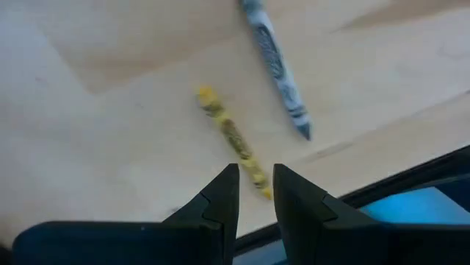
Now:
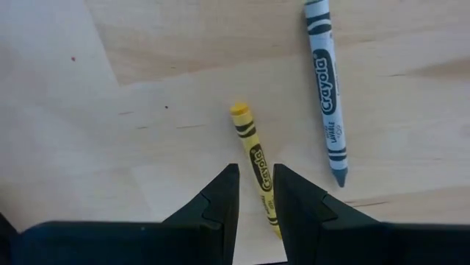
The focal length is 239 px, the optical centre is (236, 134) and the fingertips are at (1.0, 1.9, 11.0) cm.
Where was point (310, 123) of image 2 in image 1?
[267, 90]
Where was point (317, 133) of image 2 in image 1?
[276, 98]
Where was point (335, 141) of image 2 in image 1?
[293, 101]
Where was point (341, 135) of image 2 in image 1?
[297, 95]
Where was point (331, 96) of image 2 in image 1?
[276, 62]
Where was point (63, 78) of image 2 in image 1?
[37, 101]
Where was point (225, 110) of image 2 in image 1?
[190, 95]
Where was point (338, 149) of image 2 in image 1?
[297, 107]
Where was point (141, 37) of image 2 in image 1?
[100, 48]
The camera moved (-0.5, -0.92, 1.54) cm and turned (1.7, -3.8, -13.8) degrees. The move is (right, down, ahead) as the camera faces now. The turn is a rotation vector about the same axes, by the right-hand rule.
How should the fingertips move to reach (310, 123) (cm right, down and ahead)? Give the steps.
Same point in image 1: (267, 90)
Lens distortion: small
Corrected for the turn = (267, 90) rotated by (-1.7, 3.8, 13.8) degrees = (292, 107)
Shift in x = 292 - 310 = -18 px
Pixels from centre = 292 - 236 = 56 px
Depth = (focal length * move right - pixels from centre * move ahead) / shift = (239 * (-0.5) - 56 * 1.54) / (-18) = (-119.5 - 86.24) / (-18) = -205.74 / (-18) = 11.4 cm
Right of the camera = (x - centre x) * depth / focal length = (310 - 236) * 11.4 / 239 = 3.5 cm
Down from the camera = (y - centre y) * depth / focal length = (123 - 134) * 11.4 / 239 = -0.5 cm
From the fingertips = (right, down, depth) - fingertips = (3.5, -0.5, 11.4) - (1.0, 1.9, 11.0) = (2.5, -2.4, 0.4) cm
Between the fingers? no
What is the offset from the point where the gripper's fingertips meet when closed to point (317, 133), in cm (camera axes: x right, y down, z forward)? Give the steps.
Same point in image 1: (276, 98)
Lens distortion: small
Corrected for the turn = (276, 98) rotated by (-1.7, 3.8, 13.8) degrees = (299, 117)
Shift in x = 299 - 317 = -18 px
Pixels from centre = 299 - 236 = 63 px
Depth = (focal length * move right - pixels from centre * move ahead) / shift = (239 * (-0.5) - 63 * 1.54) / (-18) = (-119.5 - 97.02) / (-18) = -216.52 / (-18) = 12.0 cm
Right of the camera = (x - centre x) * depth / focal length = (317 - 236) * 12.0 / 239 = 4.1 cm
Down from the camera = (y - centre y) * depth / focal length = (133 - 134) * 12.0 / 239 = -0.1 cm
From the fingertips = (right, down, depth) - fingertips = (4.1, -0.1, 12.0) - (1.0, 1.9, 11.0) = (3.1, -2.0, 1.0) cm
Between the fingers? no
